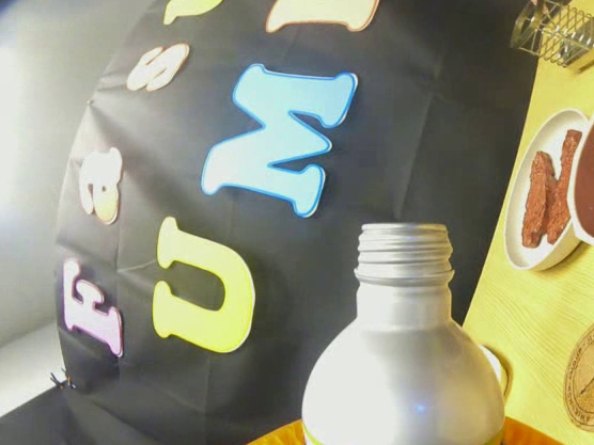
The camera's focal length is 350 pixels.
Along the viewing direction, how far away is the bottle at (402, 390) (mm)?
76 mm.
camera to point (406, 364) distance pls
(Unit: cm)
8 cm.
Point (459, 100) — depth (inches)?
23 in.
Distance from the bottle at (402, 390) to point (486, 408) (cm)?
3 cm.
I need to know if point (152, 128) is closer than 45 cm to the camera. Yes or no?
No.
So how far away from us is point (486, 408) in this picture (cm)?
7 cm.
